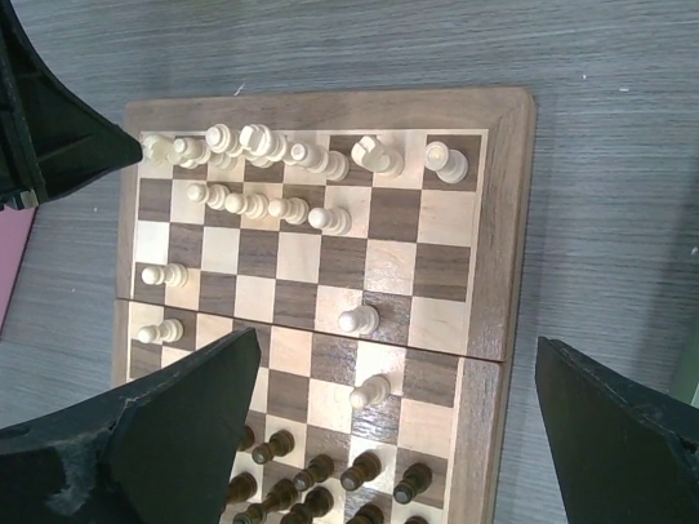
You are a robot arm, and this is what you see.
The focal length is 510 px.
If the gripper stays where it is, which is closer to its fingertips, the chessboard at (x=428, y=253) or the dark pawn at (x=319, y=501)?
the chessboard

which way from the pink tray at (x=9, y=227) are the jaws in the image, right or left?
right

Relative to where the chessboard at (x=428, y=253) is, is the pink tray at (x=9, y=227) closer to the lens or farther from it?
farther

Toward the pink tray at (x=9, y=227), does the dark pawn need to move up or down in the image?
up

